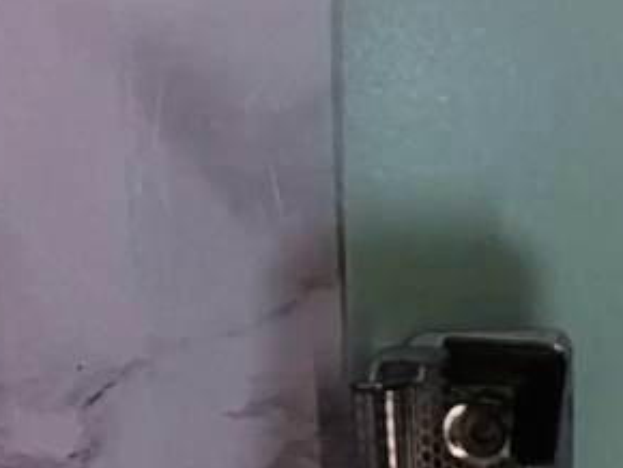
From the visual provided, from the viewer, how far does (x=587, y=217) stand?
95mm

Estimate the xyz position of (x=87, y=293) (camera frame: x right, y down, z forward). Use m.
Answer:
(-0.034, 0.009, 0.107)

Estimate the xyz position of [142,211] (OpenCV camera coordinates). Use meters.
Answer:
(-0.025, -0.003, 0.106)

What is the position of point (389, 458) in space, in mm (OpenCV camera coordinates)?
(9, 28, 90)

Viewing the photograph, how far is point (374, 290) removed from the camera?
0.327 ft

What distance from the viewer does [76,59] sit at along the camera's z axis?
0.11m

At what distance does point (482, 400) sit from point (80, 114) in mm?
71

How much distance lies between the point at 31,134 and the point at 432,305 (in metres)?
0.07

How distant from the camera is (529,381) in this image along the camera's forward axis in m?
0.09

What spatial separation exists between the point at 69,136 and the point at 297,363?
0.05 m

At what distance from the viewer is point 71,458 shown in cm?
10.8

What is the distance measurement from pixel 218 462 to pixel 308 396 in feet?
0.06

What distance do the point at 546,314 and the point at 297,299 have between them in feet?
0.11

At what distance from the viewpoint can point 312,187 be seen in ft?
0.33

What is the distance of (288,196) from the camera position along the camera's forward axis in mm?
102

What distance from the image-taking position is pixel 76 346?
0.11 metres

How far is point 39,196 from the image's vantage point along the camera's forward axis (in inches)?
4.29

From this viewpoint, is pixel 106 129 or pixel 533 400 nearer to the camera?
pixel 533 400

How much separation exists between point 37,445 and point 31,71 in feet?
0.19
